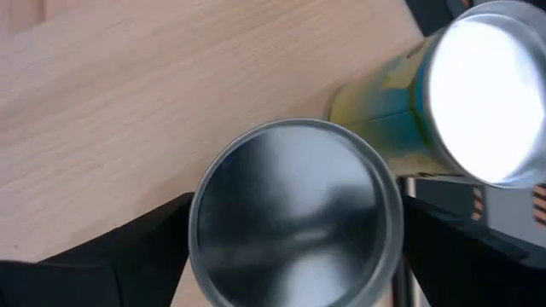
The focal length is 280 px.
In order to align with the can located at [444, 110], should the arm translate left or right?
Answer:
Right.
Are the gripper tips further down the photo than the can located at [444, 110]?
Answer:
Yes.
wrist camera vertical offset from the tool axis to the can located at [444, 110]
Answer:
Up 3.5 cm.
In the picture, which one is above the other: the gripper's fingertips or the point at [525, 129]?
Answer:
The point at [525, 129].
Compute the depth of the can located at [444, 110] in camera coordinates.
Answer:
10.3 cm.
